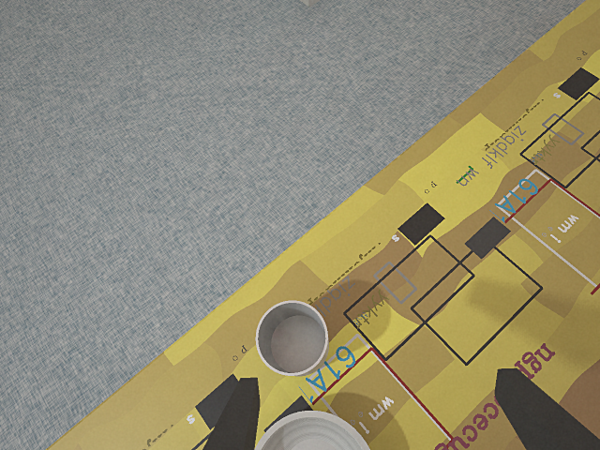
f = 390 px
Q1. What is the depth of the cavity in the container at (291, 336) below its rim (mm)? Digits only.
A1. 49

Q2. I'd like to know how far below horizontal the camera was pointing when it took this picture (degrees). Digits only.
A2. 67

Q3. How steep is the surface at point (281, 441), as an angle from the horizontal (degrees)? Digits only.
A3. 49

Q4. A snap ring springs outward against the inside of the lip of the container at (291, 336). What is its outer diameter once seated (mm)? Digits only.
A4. 42

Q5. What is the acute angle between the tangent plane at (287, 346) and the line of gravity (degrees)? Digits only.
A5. 90

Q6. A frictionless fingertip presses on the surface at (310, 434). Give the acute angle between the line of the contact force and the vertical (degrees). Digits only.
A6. 39

